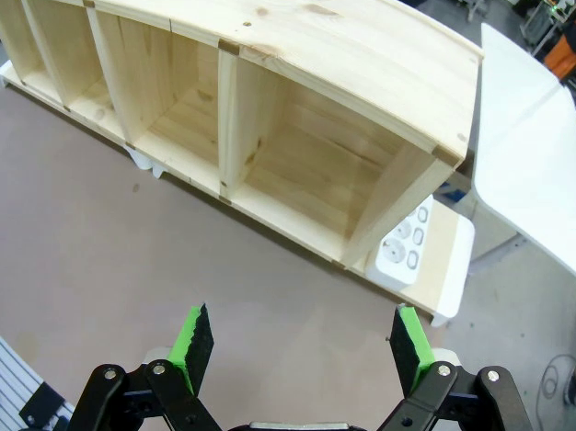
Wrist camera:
Operator: What's the depth to point (81, 333)? In cm, please. A rough figure will do. Tell me briefly.
Robot: The depth is 42 cm.
Operator: Of the two, point (527, 68) and point (331, 289), which is closest to the camera? Tell me briefly.
Robot: It's point (331, 289).
Operator: Distance of point (319, 209) relative to point (81, 333)? In cm, please. A rough figure will do. Tell me briefly.
Robot: Straight line: 42 cm.
Operator: Work out whether point (101, 260) or point (161, 22) is the more distant one. Tell me briefly.
Robot: It would be point (101, 260).
Operator: Where along the depth axis is point (381, 411), counting from the camera? In cm, please. A rough figure will do. Tell me briefly.
Robot: About 44 cm.
Operator: How far does the camera sit from point (319, 209)? In cm, please. A rough figure will do. Tell me briefly.
Robot: 50 cm from the camera.
Operator: If you measured straight from point (381, 411) to point (527, 68) with a ruler, what would you get? In cm, please. A rough figure will do. Tell me briefly.
Robot: Best guess: 156 cm.
